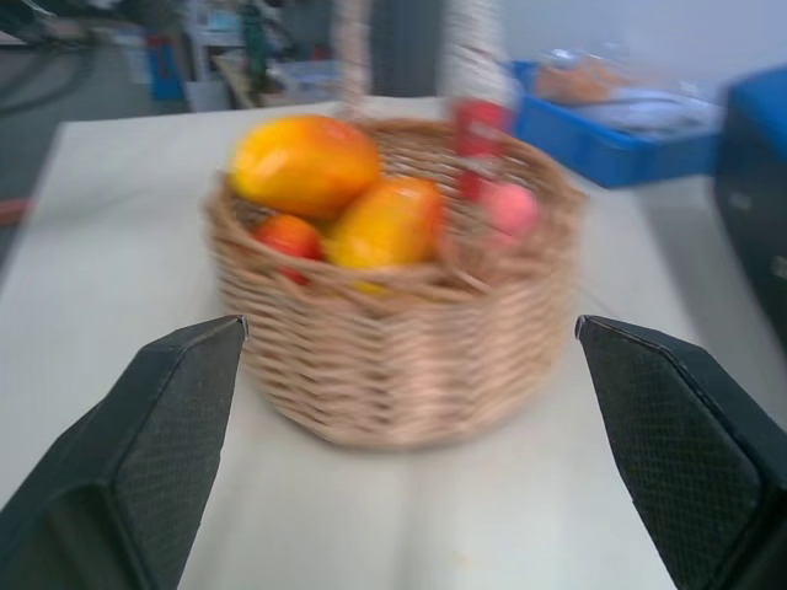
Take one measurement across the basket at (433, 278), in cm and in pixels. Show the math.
Real size ≈ 15.8 cm
Opposite edges: (225, 302), (574, 262)
Apparent size = √((574 - 225)² + (302 - 262)²) = 351 px
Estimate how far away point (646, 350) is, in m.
0.078
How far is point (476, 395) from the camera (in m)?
0.210
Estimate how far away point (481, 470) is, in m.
0.233
